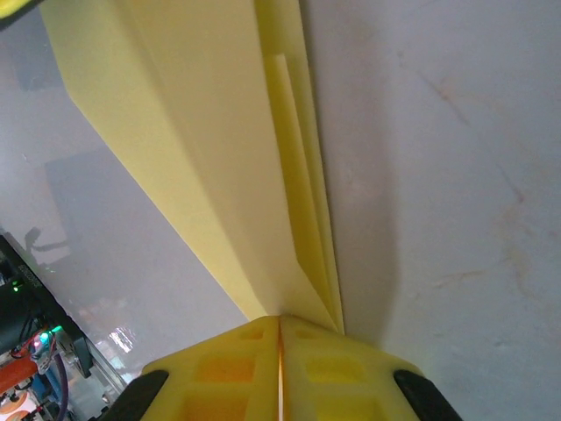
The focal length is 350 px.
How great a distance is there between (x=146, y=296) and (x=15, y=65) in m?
0.117

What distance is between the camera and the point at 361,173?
0.198 feet

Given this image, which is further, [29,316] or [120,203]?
[29,316]

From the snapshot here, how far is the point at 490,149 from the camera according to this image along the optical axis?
1.82 inches

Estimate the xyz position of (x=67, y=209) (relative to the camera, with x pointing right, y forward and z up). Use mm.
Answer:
(-114, 184, 1)

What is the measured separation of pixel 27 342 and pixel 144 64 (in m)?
0.374

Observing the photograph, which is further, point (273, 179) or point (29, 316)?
point (29, 316)

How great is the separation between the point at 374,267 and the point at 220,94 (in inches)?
1.96

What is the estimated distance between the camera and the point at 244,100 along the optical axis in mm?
72

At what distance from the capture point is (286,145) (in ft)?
0.227

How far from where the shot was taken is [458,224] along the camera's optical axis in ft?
0.173

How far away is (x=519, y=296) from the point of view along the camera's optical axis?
51 millimetres

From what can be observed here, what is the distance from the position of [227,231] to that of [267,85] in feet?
0.141

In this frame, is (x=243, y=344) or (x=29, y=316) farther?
(x=29, y=316)

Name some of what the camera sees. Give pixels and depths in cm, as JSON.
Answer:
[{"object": "paper", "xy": [202, 132], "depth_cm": 8.6}]

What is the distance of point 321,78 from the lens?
5.8 centimetres

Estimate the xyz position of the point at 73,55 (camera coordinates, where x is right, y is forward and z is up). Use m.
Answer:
(-0.068, 0.112, 0.051)

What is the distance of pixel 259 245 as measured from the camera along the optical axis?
8.8cm
